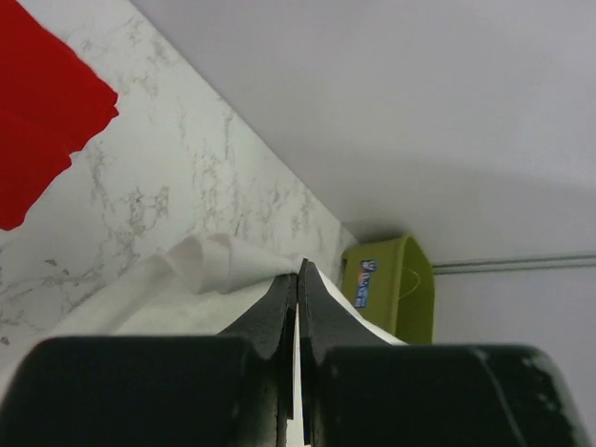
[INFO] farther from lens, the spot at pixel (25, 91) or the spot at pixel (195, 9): the spot at pixel (195, 9)
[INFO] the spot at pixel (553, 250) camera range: 33.9 in
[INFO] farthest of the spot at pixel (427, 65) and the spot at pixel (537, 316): the spot at pixel (537, 316)
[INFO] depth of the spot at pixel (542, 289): 34.5 in
